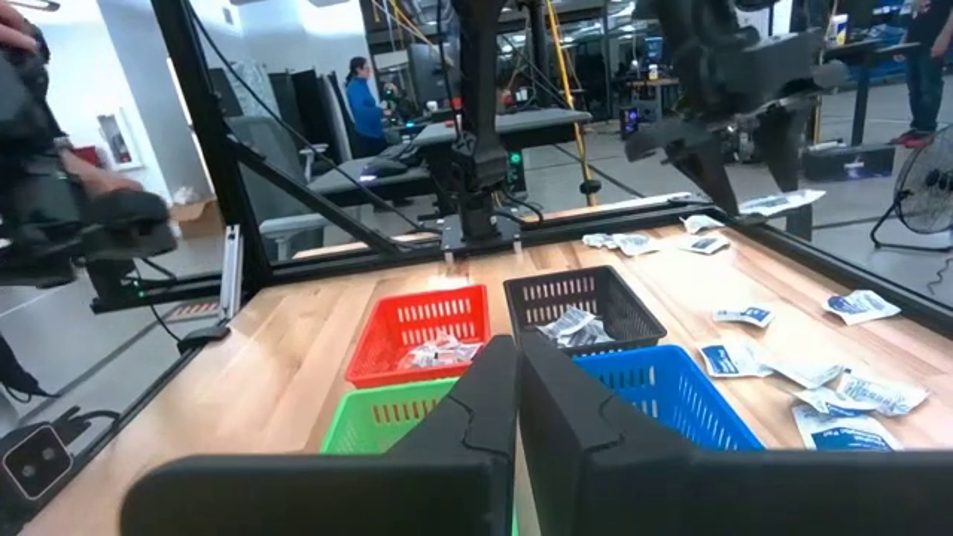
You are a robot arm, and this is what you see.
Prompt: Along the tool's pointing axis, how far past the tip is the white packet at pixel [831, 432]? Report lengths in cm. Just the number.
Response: 15.5

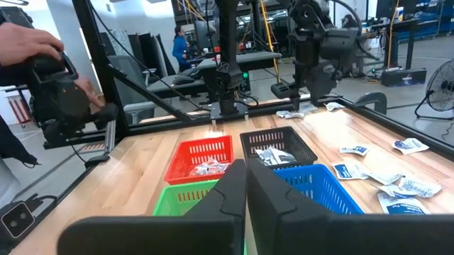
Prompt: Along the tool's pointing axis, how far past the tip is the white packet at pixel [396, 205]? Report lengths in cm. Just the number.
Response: 15.5

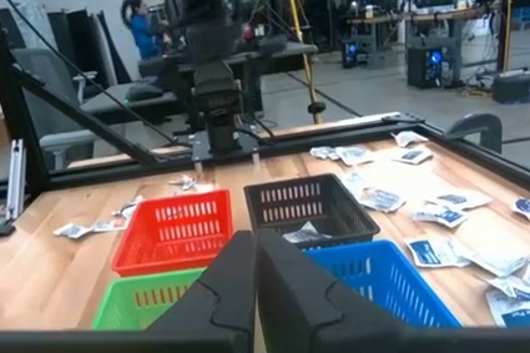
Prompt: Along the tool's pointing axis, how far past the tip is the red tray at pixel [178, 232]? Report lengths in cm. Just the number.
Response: 35.0

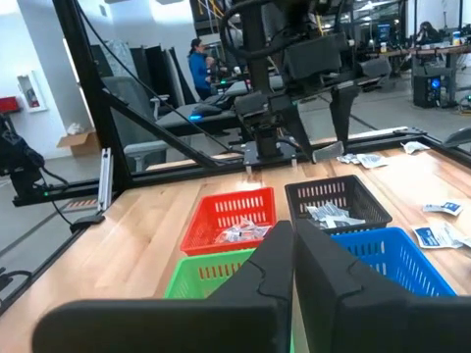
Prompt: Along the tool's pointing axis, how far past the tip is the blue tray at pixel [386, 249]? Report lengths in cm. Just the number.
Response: 19.1

